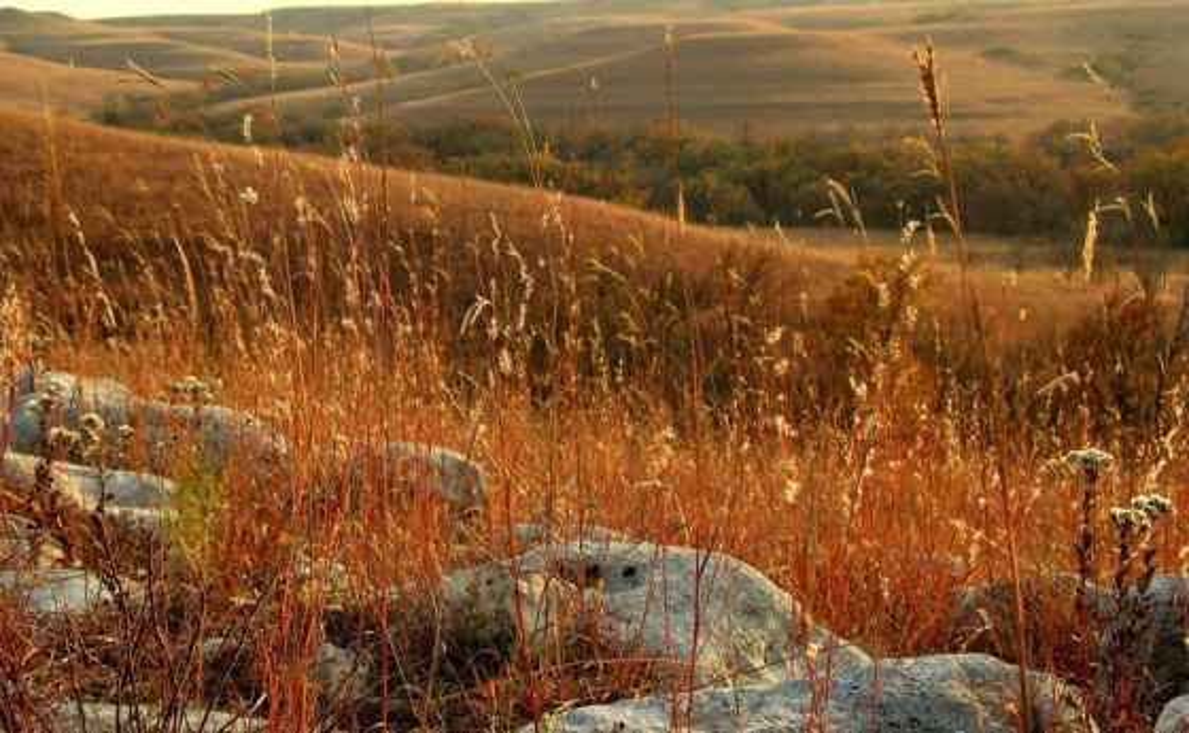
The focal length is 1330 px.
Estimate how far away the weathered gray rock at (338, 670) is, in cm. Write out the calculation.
Edge pixels: (312, 671), (370, 671)
Actual size: about 12.1 cm
Size in the image = 370 - 312 = 58 px
Distance = focal length * actual size / size in the image = 1330 * 12.1 / 58 = 277.5 cm
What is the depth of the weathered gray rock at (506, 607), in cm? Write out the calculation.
Edge pixels: (439, 593), (569, 622)
Actual size: about 29.8 cm
Size in the image = sqrt((569 - 439)^2 + (622 - 593)^2) = 133 px
Distance = focal length * actual size / size in the image = 1330 * 29.8 / 133 = 298.0 cm
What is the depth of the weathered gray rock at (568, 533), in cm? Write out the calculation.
Edge pixels: (512, 534), (623, 535)
Actual size: about 29.6 cm
Size in the image = sqrt((623 - 512)^2 + (535 - 534)^2) = 111 px
Distance = focal length * actual size / size in the image = 1330 * 29.6 / 111 = 354.7 cm
